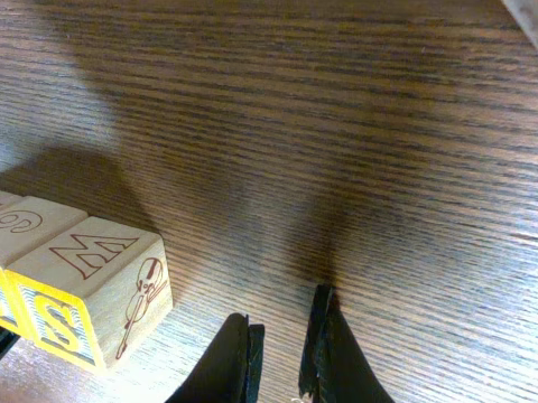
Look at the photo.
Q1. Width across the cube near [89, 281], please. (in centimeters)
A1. 4.3 centimeters

